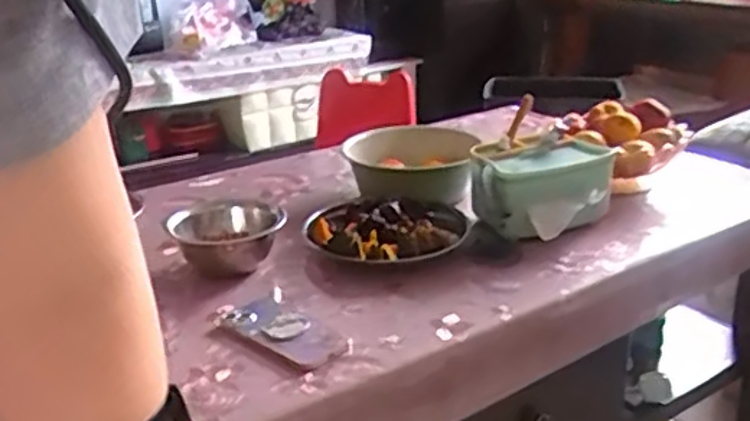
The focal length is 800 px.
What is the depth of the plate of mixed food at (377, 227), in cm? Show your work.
Edge pixels: (302, 226), (471, 229)
Physical size across the line of sight ≈ 25.6 cm
Size in the image = √((471 - 302)² + (229 - 226)²) = 169 px
Depth = focal length × physical size / size in the image = 800 × 25.6 / 169 = 121.2 cm
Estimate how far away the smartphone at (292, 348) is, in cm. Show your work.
Edge pixels: (238, 306), (337, 356)
Physical size across the line of sight ≈ 13.6 cm
Size in the image = √((337 - 238)² + (356 - 306)²) = 111 px
Depth = focal length × physical size / size in the image = 800 × 13.6 / 111 = 98.0 cm
